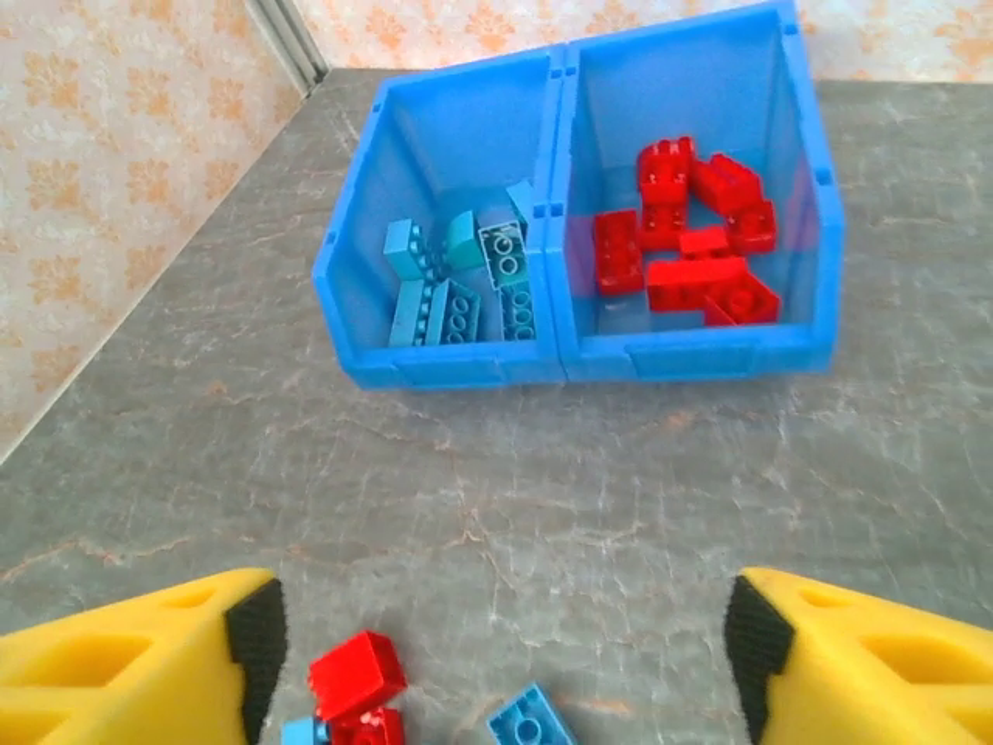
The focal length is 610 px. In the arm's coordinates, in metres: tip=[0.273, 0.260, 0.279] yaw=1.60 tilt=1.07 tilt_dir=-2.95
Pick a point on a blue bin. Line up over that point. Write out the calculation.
Blue bin: pixel (466, 367)
Going straight down, the gripper lands at: (657, 716)
Error right in the image ≈ -0.089 m
Error up in the image ≈ 0.198 m
Image right, in the arm's axes = (cos(yaw), sin(yaw)) = (cos(1.60), sin(1.60)) = (-0.029, 1.000)
Image up, in the arm's axes = (-sin(yaw), cos(yaw)) = (-1.000, -0.029)
Move = error right * image right + error up * image up = -0.089 * (-0.029, 1.000) + 0.198 * (-1.000, -0.029) = (-0.195, -0.095) m
Target = tip + move = (0.273, 0.260) + (-0.195, -0.095) = (0.078, 0.165) m
Distance to move = sqrt((-0.195)^2 + (-0.095)^2) = 0.217 m
Already lined up (within 0.02 m)? 0.217 >= 0.02, so no
